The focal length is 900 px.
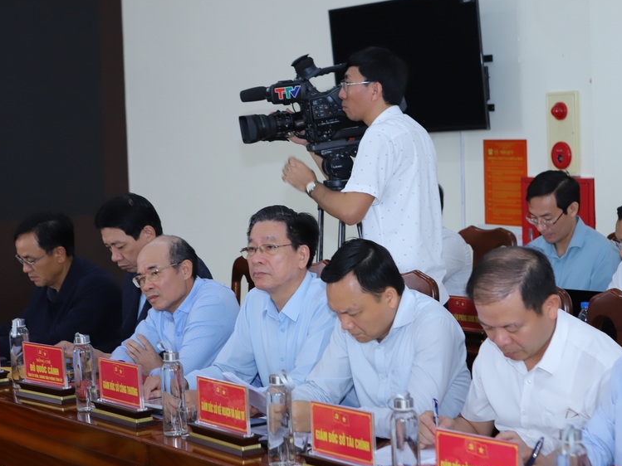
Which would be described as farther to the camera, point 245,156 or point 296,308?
point 245,156

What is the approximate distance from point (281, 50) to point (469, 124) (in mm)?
1382

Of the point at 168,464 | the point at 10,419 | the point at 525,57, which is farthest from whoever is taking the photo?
the point at 525,57

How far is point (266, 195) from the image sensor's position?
5391mm

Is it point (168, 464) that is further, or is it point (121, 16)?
point (121, 16)

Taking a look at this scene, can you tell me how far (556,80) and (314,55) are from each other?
1501 millimetres

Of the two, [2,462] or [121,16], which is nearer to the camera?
[2,462]

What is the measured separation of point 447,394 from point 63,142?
4.02 meters

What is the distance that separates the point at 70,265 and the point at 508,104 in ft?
7.17

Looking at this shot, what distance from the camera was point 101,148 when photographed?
5930 millimetres

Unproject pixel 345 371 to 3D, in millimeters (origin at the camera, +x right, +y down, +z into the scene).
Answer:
(87, 344, 2252)

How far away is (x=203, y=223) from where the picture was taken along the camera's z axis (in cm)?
578

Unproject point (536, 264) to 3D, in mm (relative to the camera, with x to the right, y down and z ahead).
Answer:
(458, 65, 1839)

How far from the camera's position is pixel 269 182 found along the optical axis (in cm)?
537

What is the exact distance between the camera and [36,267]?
129 inches

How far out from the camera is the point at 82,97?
5772 mm

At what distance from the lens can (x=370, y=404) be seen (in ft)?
7.32

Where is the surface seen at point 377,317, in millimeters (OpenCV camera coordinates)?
(153, 196, 2088)

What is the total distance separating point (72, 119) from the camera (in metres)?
5.70

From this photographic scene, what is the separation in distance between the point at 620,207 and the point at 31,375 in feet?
6.53

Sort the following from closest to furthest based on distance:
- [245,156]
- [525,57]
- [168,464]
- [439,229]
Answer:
[168,464] < [439,229] < [525,57] < [245,156]

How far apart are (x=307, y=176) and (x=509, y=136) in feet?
5.62

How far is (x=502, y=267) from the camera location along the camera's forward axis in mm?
1837
